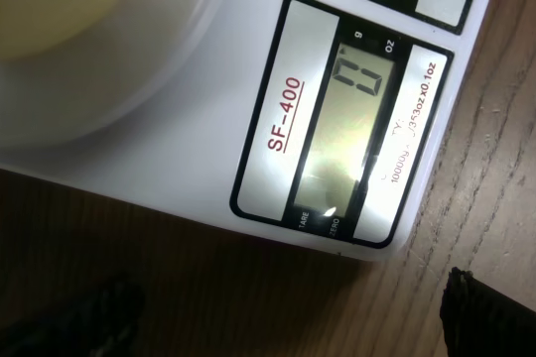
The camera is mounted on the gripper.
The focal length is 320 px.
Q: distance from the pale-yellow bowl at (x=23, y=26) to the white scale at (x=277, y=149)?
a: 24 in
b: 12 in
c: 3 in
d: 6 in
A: c
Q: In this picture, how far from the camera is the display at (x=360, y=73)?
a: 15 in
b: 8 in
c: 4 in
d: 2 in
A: c
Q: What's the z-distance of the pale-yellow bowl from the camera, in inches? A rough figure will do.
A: 3 in
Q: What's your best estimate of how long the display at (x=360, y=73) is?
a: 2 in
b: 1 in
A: a
